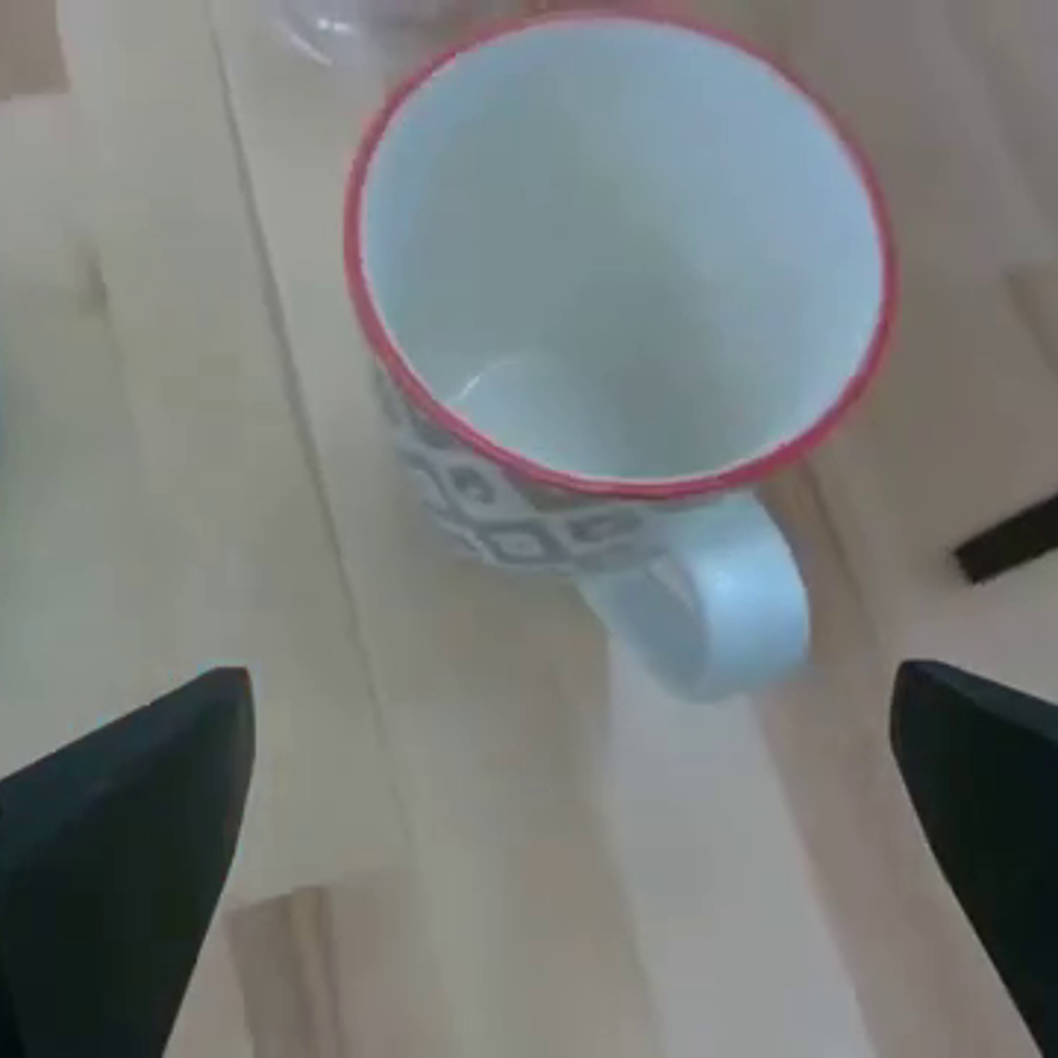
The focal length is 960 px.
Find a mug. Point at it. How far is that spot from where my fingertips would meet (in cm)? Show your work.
Where the fingertips would meet: at (574, 695), depth ≈ 10.9 cm
Mug: at (574, 133), depth ≈ 16.3 cm
Ahead = object depth - fingertip depth = 16.3 - 10.9 = 5.4 cm
Right of the fingertips ≈ 0.5 cm
Down from the fingertips ≈ -8.7 cm
Distance = sqrt(ahead^2 + right^2 + down^2) = sqrt(5.4^2 + 0.5^2 + (-8.7)^2) = 10.3 cm
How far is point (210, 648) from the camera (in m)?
0.23
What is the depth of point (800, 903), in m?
0.22
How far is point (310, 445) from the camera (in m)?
0.24
